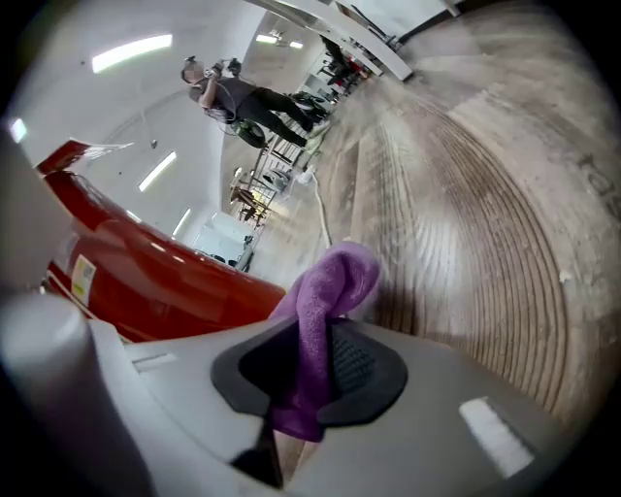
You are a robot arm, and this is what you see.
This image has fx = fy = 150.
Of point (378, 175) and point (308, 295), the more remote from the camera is point (378, 175).
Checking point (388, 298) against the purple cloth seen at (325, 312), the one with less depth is the purple cloth seen at (325, 312).
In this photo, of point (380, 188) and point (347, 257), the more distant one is point (380, 188).
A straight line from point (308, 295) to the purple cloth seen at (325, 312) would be 0.016 m long.
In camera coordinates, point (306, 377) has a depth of 0.080 m.
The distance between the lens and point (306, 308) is 0.094 m.
